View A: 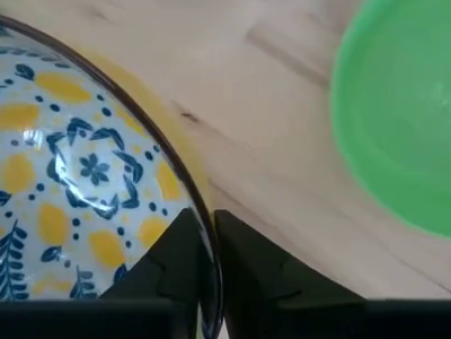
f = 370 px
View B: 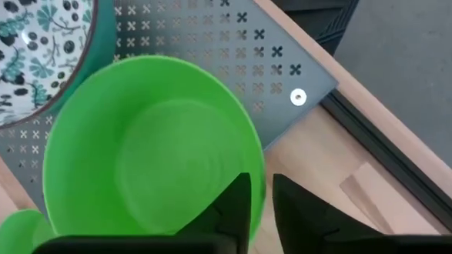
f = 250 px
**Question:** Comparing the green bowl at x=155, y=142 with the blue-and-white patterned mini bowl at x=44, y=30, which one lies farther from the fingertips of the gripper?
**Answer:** The blue-and-white patterned mini bowl.

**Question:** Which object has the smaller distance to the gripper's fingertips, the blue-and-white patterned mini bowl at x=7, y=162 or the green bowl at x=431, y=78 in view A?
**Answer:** The blue-and-white patterned mini bowl.

